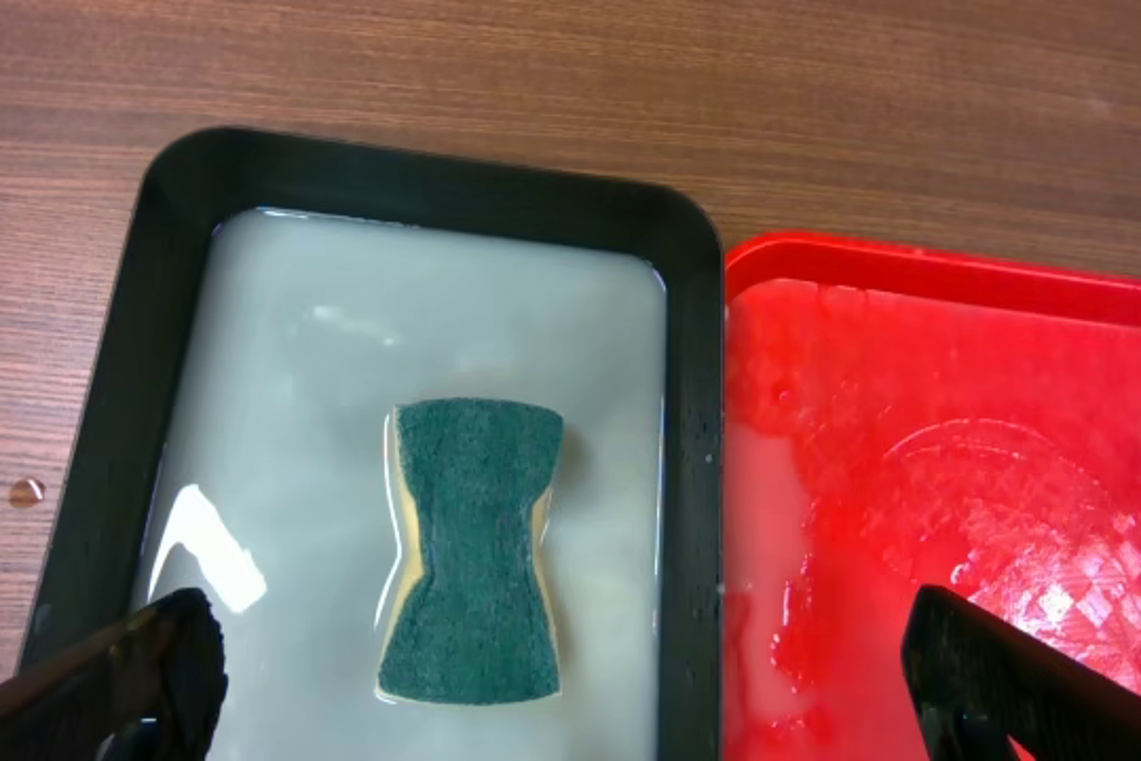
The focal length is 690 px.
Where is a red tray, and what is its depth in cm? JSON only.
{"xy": [981, 404], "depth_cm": 27.6}
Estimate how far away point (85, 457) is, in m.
0.189
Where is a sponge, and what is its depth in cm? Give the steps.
Pixel: (470, 647)
Opposite edges: (467, 702), (472, 400)
Span in the image = sqrt((472 - 467)^2 + (702 - 400)^2) = 302 px
Actual span: about 8.8 cm
Distance = focal length * actual span / span in the image = 690 * 8.8 / 302 = 20.1 cm
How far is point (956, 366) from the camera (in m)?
0.279
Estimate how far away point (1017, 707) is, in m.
0.072
